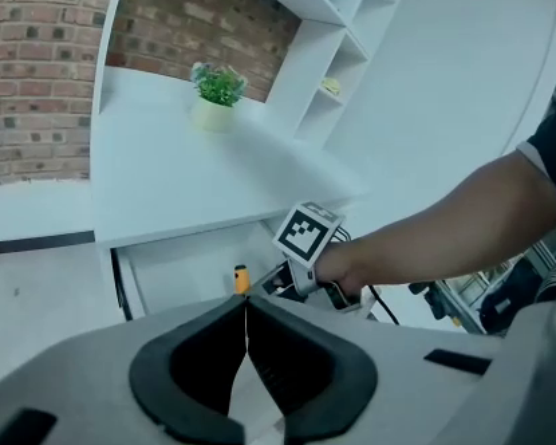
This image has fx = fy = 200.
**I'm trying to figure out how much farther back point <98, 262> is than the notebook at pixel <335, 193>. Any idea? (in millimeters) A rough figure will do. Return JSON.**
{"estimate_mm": null}

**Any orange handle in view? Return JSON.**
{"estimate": true}

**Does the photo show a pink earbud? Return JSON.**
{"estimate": false}

